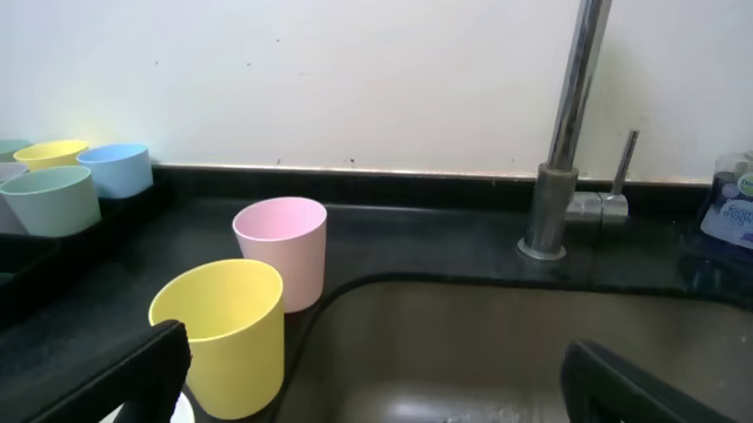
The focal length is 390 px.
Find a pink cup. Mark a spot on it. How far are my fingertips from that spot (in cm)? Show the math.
Where the fingertips would meet: at (375, 351), depth ~ 9.7 cm
Pink cup: at (282, 249), depth ~ 29.9 cm
Ahead = object depth - fingertip depth = 29.9 - 9.7 = 20.2 cm
Right of the fingertips ~ -7.1 cm
Down from the fingertips ~ -0.8 cm
Total distance = sqrt(ahead**2 + right**2 + down**2) = sqrt(20.2**2 + (-7.1)**2 + (-0.8)**2) = 21.4 cm
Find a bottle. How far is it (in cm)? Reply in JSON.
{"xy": [728, 206], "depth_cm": 39.2}
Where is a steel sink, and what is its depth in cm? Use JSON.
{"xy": [494, 351], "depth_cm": 38.5}
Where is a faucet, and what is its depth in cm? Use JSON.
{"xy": [565, 140], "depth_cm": 35.7}
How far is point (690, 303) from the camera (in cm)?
35.8
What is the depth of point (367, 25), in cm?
42.9
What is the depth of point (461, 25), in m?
0.419
